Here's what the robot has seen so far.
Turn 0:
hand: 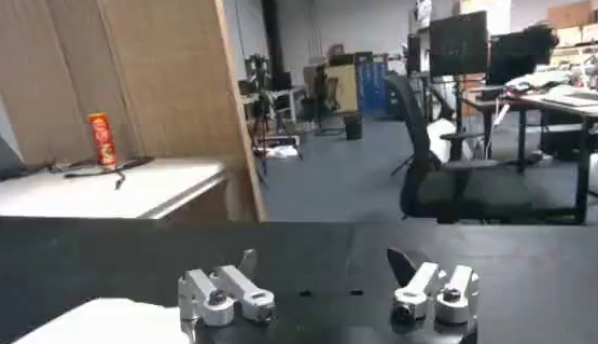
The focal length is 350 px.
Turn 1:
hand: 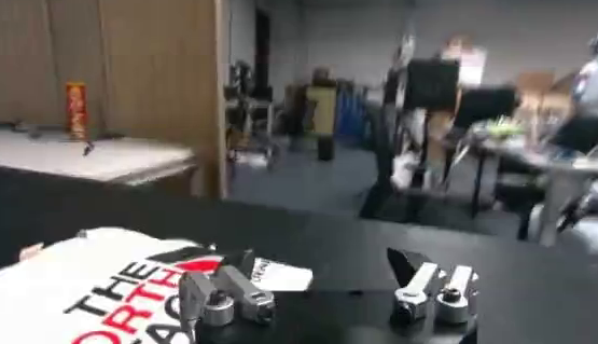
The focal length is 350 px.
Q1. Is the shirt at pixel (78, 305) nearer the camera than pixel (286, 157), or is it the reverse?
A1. The shirt at pixel (78, 305)

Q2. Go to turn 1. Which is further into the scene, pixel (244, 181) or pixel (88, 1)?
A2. Pixel (244, 181)

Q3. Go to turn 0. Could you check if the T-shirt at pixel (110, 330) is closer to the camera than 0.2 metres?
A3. No

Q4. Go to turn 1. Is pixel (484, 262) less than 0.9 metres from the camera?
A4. Yes

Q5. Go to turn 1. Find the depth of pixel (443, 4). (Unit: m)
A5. 6.69 metres

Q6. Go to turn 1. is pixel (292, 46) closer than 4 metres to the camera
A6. No

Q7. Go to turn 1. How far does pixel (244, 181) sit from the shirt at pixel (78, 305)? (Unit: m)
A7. 3.71 metres

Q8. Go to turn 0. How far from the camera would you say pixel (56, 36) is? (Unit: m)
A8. 1.65 metres

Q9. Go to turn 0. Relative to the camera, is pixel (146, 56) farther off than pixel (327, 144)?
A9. No

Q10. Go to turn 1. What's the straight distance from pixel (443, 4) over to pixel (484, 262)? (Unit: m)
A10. 7.52 metres

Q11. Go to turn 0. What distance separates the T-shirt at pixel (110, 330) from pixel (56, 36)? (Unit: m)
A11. 1.76 metres

